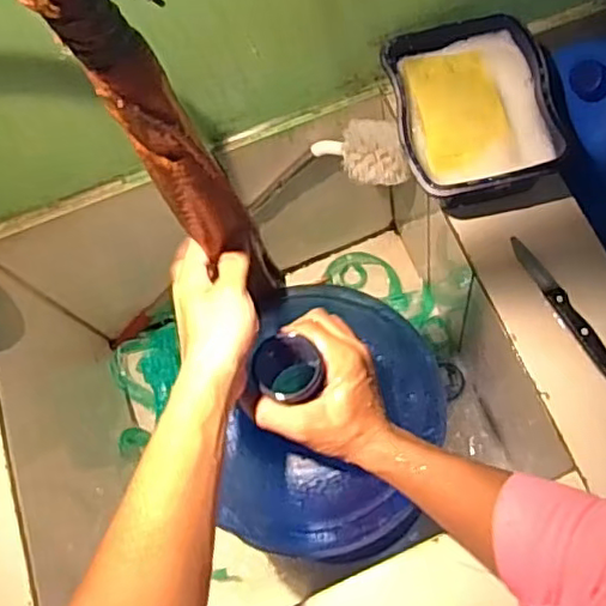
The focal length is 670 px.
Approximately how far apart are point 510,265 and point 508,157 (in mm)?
112

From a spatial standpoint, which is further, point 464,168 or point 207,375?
point 464,168

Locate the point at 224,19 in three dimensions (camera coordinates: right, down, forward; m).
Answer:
(-0.071, -0.269, 0.639)

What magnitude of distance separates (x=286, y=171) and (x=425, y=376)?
34.5cm

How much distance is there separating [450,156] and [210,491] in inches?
15.95

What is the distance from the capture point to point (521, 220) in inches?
27.36

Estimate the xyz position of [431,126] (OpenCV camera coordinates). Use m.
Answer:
(0.136, -0.185, 0.682)

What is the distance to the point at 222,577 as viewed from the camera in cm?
97.5

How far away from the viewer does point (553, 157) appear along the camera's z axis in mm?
645

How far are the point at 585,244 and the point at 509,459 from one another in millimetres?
411

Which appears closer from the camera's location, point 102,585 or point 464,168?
point 102,585

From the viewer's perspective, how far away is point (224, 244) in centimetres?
52.4

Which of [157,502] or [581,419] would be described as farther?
[581,419]

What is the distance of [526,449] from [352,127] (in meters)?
0.519

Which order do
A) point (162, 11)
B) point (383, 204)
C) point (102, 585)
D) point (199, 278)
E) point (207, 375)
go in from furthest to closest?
point (383, 204) > point (162, 11) > point (199, 278) > point (207, 375) > point (102, 585)

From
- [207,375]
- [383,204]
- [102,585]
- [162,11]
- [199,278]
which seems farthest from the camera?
[383,204]

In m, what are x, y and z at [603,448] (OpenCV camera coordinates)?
(0.287, 0.139, 0.617)

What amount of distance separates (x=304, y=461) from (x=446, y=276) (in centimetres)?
52.6

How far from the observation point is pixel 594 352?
0.636 m

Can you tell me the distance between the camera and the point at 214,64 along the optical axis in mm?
682

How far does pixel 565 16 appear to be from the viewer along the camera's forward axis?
2.549 feet

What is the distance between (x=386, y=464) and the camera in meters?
0.527

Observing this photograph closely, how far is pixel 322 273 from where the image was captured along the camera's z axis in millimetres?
1137
